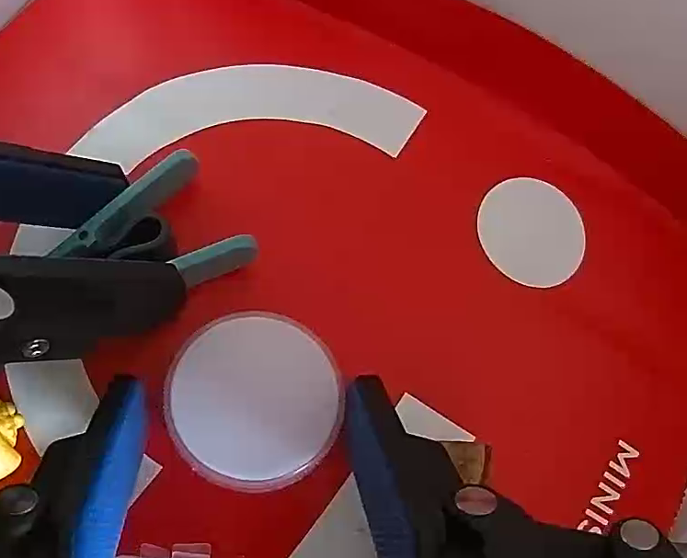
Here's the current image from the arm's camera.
Looking through the camera, the spot at pixel (499, 488) is about 123 millimetres away.
The spot at pixel (146, 339) has a depth from the camera of 125 millimetres.
The camera's distance to the spot at pixel (193, 156) comes out to 144 millimetres.
As the crow flies, the spot at pixel (499, 488) to the spot at pixel (238, 254) is 82 millimetres.
The estimated depth of the spot at pixel (238, 254) from the camera is 127 millimetres.
Judging by eye, the spot at pixel (196, 320) is 129 millimetres from the camera.
